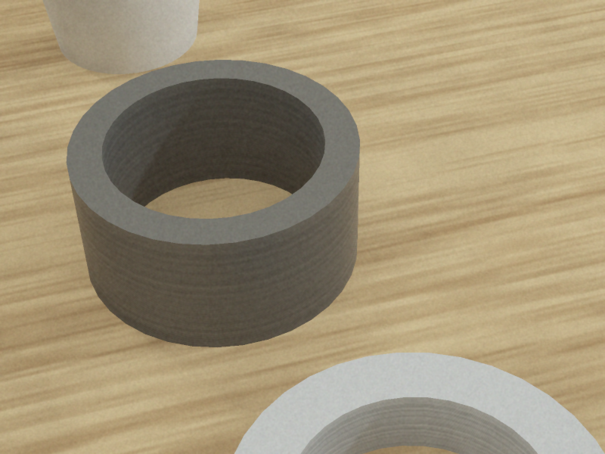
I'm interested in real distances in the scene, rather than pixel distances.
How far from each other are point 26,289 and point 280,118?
0.363 feet

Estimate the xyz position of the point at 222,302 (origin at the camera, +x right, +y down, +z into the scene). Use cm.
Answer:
(-2.6, 2.4, 36.5)

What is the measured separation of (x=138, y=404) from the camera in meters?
0.363

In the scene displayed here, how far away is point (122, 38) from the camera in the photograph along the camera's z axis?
18.95 inches

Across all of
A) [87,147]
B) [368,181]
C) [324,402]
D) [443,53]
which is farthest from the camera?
[443,53]

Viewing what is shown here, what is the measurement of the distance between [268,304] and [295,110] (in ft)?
0.253

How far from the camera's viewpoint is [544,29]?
0.518m

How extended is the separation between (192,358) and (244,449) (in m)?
0.063

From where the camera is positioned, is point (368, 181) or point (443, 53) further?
point (443, 53)

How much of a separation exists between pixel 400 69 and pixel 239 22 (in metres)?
0.083

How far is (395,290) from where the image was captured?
398 millimetres

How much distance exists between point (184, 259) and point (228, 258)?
14mm

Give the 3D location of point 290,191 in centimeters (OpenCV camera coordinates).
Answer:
(-0.5, -1.4, 43.7)

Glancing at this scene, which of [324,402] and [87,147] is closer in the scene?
[324,402]

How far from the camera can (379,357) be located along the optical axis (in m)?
0.344

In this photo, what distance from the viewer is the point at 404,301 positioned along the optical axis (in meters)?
0.394

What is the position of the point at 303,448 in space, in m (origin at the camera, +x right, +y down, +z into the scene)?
(0.000, 0.063, 0.320)

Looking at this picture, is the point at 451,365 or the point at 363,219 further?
the point at 363,219

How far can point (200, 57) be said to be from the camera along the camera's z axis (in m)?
0.505

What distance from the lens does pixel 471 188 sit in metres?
0.438

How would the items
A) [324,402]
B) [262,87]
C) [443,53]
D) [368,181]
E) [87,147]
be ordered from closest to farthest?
[324,402] → [87,147] → [262,87] → [368,181] → [443,53]

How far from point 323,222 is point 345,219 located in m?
0.017

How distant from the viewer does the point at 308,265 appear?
14.56 inches
